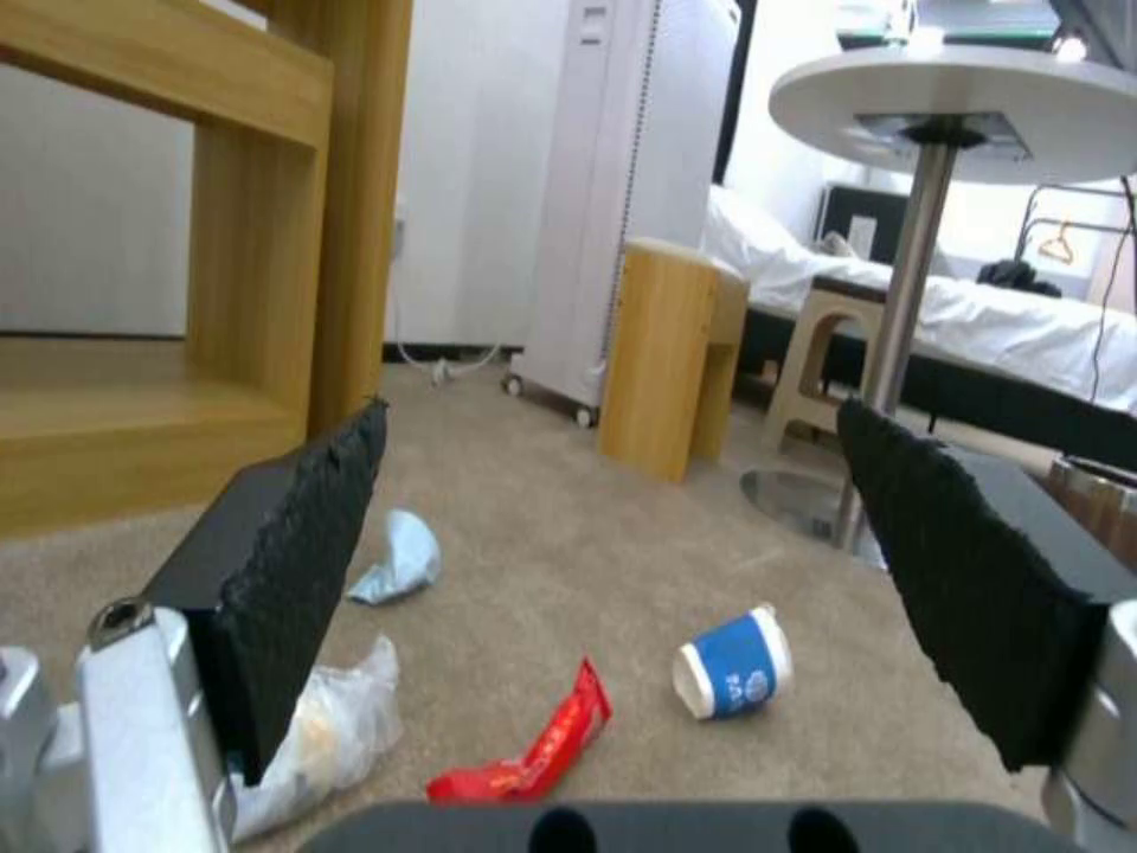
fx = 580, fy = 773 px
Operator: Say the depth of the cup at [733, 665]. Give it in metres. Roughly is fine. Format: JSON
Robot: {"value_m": 0.65}
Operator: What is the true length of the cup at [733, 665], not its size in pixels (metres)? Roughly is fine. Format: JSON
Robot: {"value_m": 0.13}
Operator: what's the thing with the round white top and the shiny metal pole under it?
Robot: it's a round pedestal table.
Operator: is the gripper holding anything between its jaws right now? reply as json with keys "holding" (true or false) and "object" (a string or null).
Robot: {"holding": false, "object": null}
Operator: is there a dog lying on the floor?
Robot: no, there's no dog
